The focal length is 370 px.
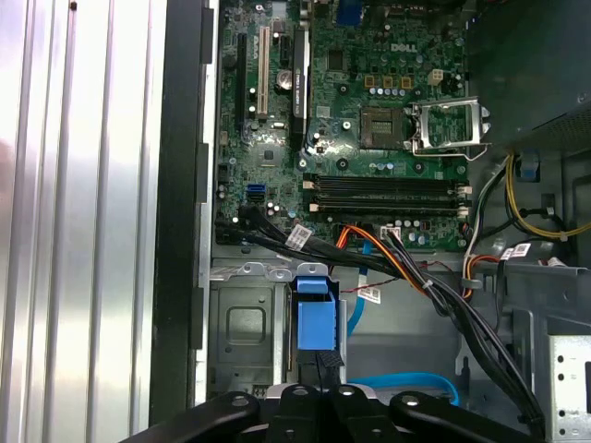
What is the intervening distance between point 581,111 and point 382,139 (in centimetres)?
15.5

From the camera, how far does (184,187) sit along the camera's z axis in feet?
0.616

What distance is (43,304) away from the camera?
34.5cm

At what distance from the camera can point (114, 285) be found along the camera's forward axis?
0.350 metres

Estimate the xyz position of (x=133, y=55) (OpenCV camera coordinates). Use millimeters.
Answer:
(-163, -174, 369)

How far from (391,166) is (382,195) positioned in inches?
1.14

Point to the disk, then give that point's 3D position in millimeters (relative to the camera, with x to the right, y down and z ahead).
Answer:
(316, 323), at (12, 54, 205)

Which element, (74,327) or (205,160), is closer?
(205,160)

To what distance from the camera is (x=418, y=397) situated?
0.366 ft

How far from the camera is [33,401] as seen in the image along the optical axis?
338 millimetres

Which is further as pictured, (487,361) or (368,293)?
(368,293)

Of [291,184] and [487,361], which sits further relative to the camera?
[291,184]

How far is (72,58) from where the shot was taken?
36.6cm

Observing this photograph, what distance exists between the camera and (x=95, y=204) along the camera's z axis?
0.356 metres

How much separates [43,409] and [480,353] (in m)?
0.381

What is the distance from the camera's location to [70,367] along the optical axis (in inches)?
13.46

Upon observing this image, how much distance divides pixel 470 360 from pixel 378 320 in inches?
3.51

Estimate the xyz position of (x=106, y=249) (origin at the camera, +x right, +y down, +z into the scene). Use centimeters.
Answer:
(-18.2, 2.2, 35.3)
